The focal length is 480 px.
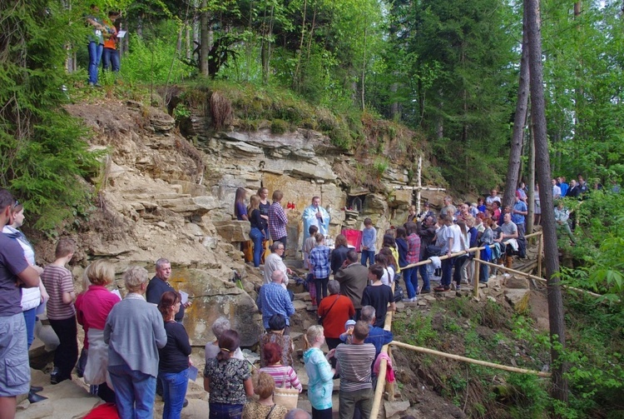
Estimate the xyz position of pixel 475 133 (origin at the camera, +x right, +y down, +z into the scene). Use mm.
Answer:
(7061, -3270, 20922)

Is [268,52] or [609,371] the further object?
[268,52]

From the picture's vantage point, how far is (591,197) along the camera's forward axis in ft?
43.5

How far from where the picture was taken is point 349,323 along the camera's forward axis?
22.4 ft

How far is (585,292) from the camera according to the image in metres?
9.81

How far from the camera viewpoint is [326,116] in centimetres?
1669

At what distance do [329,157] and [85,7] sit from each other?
35.0 feet

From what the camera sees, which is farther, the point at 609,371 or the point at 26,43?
the point at 609,371

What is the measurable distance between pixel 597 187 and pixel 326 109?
32.8 feet

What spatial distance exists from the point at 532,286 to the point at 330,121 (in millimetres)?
8307

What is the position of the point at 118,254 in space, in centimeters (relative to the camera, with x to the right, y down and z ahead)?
(-316, 74, 793)

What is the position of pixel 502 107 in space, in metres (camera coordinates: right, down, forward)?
(8.22, -4.40, 20.84)

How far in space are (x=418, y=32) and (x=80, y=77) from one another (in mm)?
18384

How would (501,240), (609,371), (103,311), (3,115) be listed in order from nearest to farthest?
(103,311) < (3,115) < (609,371) < (501,240)

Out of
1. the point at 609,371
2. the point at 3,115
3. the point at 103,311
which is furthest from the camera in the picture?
the point at 609,371

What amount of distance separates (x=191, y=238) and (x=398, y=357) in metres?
4.66

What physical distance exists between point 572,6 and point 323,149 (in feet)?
41.3

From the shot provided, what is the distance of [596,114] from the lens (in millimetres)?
16625

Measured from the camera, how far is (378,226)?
17562mm

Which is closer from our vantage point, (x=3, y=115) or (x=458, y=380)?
(x=3, y=115)

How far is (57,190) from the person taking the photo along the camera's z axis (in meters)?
7.21

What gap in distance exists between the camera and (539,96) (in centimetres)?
954

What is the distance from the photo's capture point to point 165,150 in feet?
40.0
